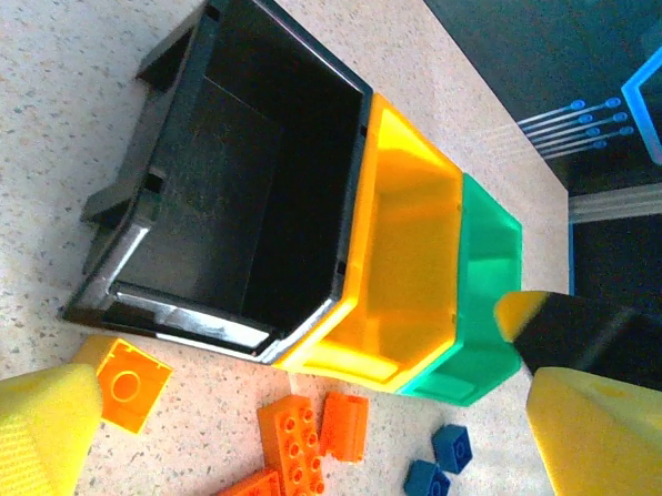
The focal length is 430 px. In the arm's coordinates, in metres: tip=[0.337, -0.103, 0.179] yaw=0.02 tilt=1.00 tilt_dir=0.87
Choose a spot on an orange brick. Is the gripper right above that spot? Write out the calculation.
Orange brick: pixel (129, 380)
Spot straight below the gripper: (84, 351)
Gap right in the picture: about 0.015 m
Gap up in the picture: about -0.012 m
Picture right, in the arm's axes = (cos(yaw), sin(yaw)) = (cos(0.02), sin(0.02)) = (1.000, 0.020)
Picture up, in the arm's axes = (-sin(yaw), cos(yaw)) = (-0.020, 1.000)
Move = gap right * picture right + gap up * picture up = 0.015 * (1.000, 0.020) + (-0.012) * (-0.020, 1.000) = (0.015, -0.012) m
Target = tip + move = (0.337, -0.103) + (0.015, -0.012) = (0.352, -0.115) m
Length of the move = sqrt(0.015^2 + (-0.012)^2) = 0.019 m
Lined up (within 0.02 m)? 0.019 < 0.02, so yes
